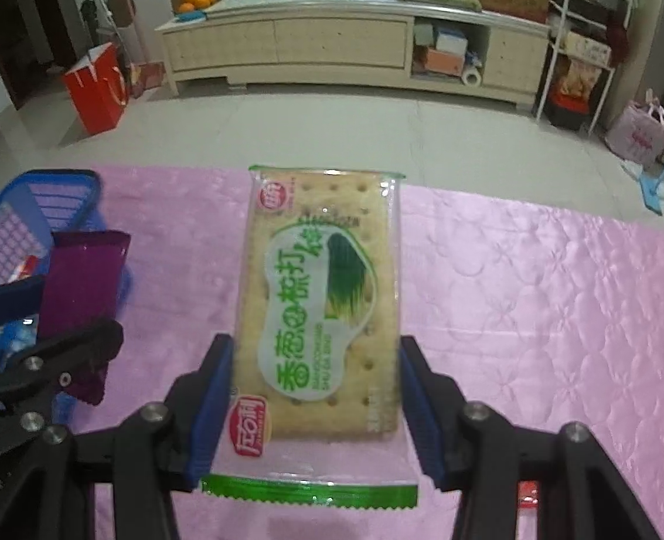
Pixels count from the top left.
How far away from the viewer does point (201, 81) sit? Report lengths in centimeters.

158.7 centimetres

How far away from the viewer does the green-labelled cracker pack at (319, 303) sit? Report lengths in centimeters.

11.9 centimetres

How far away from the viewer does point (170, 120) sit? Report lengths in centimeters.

137.2 centimetres

